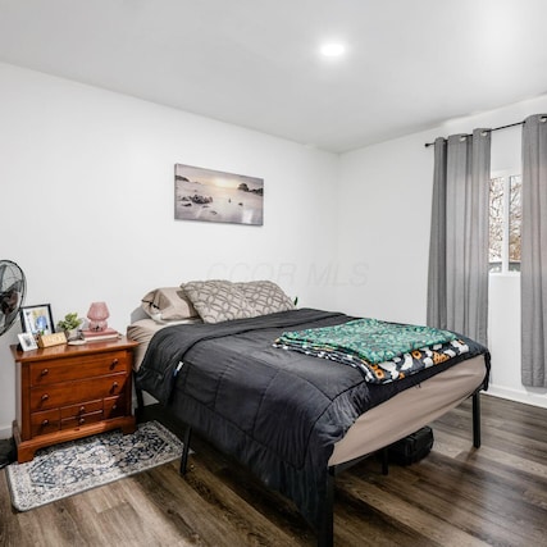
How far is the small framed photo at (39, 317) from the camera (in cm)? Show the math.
Opposite edges: (20, 320), (53, 320)
True span ≈ 22.5 cm
Span in pixels = 53 − 20 = 33 px
Focal length ≈ 400 px
Depth = focal length × true span ÷ span in pixels = 400 × 22.5 ÷ 33 = 272.7 cm
